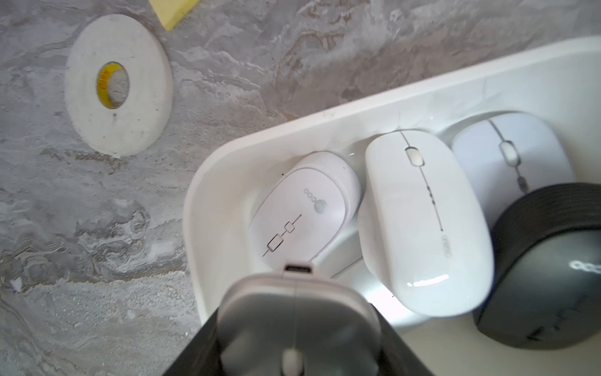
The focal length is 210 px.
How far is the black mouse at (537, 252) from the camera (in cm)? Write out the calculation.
Physical span: about 8.0 cm
Edge pixels: (537, 190), (537, 348)
Apparent span = 348 - 190 = 158 px
Depth = focal length * physical span / apparent span = 210 * 8.0 / 158 = 10.6 cm
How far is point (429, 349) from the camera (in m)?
0.154
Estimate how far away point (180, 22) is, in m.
0.191
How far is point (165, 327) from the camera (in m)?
0.219
